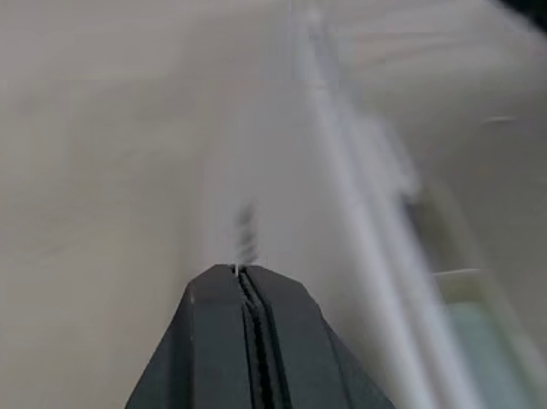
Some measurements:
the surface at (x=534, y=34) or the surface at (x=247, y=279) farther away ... surface at (x=534, y=34)
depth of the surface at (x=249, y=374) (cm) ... 7
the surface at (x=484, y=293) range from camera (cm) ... 19
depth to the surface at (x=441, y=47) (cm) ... 35
